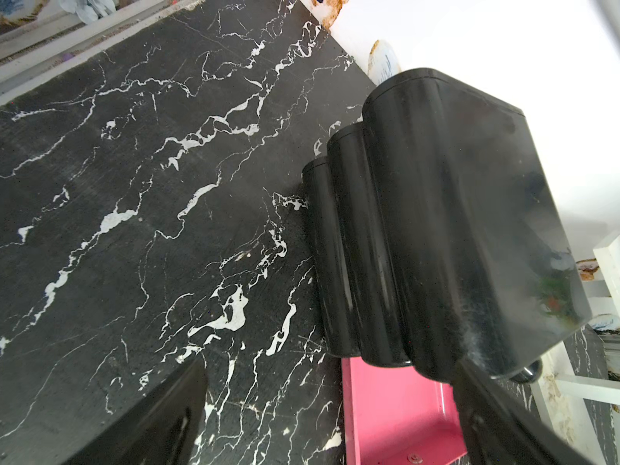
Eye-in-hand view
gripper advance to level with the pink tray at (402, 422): 11.1 cm
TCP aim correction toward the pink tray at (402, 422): right 8.2 cm, down 23.6 cm
